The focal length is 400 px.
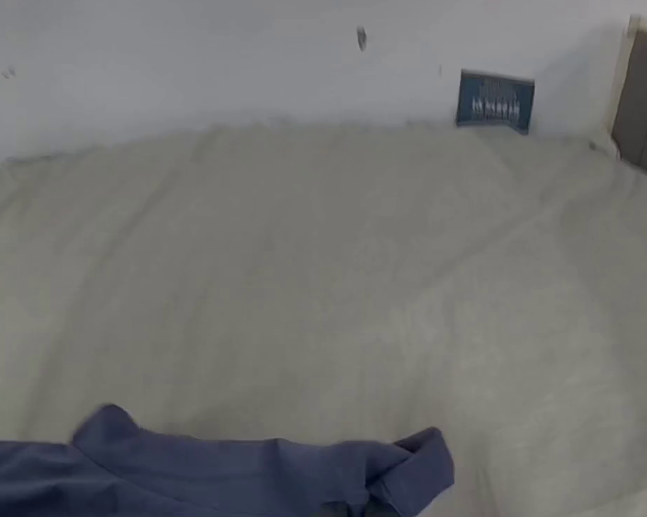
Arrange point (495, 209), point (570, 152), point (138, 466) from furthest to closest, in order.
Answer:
point (570, 152)
point (495, 209)
point (138, 466)

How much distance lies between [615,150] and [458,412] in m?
0.786

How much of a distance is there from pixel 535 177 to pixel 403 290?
1.191 ft

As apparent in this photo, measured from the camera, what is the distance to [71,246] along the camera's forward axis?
0.440m

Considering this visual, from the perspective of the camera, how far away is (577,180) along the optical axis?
0.534 metres

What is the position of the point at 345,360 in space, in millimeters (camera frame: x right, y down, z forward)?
(15, 71, 271)

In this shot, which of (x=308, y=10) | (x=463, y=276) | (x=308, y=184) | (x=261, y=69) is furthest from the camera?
(x=261, y=69)

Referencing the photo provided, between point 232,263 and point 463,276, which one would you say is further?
point 232,263

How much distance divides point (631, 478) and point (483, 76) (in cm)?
87.4

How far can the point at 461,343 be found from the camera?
275 mm

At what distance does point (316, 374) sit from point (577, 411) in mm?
184

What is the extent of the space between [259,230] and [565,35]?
0.843 meters

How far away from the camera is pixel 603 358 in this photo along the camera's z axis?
24.9 cm

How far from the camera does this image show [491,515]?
173 millimetres

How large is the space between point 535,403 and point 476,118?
2.640 feet

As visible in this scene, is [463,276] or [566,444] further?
[463,276]

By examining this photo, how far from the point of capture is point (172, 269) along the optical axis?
37.8cm

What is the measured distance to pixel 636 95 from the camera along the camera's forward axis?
620 millimetres

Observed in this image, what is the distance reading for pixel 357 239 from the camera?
39.9cm

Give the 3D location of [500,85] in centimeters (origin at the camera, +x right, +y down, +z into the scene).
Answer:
(39.2, -42.0, 82.1)

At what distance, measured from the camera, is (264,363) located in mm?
274

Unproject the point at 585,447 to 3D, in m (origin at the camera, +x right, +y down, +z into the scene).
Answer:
(0.167, 0.115, 0.195)

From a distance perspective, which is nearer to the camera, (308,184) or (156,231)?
(156,231)
